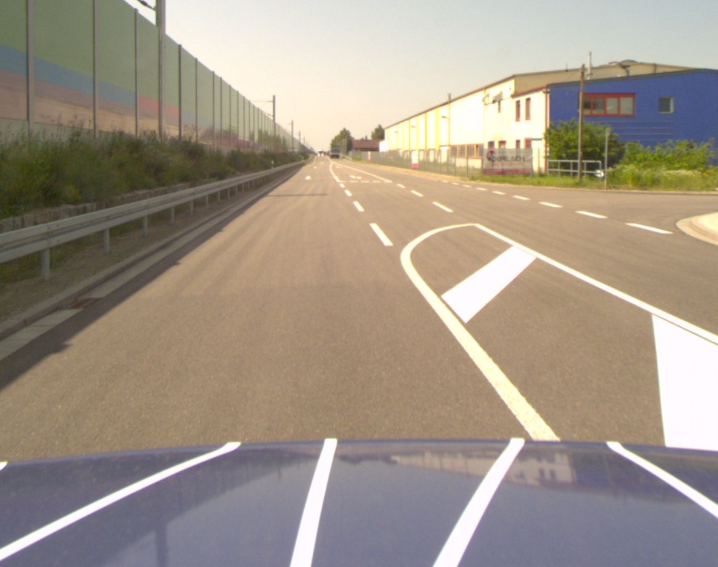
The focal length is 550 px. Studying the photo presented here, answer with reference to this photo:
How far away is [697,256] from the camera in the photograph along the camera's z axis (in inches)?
397

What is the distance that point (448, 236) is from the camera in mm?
11564

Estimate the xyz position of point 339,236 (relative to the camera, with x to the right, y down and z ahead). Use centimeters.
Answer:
(-44, -102, 1165)

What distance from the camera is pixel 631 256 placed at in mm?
9904

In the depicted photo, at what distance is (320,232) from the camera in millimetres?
12102

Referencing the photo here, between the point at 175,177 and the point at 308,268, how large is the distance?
1319 centimetres

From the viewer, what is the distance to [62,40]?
12692 millimetres

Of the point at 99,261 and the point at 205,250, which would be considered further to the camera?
the point at 205,250

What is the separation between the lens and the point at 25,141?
34.1 ft

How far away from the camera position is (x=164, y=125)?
2166 centimetres

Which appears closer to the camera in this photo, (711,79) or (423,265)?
(423,265)

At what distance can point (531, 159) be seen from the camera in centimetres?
3637

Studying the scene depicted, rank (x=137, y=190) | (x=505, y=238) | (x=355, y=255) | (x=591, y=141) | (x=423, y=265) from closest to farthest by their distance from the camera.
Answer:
(x=423, y=265) → (x=355, y=255) → (x=505, y=238) → (x=137, y=190) → (x=591, y=141)

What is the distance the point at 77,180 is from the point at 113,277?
4.91 m

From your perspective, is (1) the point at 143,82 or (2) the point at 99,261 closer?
(2) the point at 99,261

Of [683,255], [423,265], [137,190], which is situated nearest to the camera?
[423,265]

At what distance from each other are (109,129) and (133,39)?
3981 mm

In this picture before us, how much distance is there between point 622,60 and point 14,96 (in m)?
50.7

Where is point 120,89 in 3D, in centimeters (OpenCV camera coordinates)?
(-785, -628, 1687)

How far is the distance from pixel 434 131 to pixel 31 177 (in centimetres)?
7323

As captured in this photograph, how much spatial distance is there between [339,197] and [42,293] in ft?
50.4

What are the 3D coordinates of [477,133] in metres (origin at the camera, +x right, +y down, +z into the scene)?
(12.22, -15.42, 55.72)

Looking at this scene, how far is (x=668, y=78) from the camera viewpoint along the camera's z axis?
37.3 metres
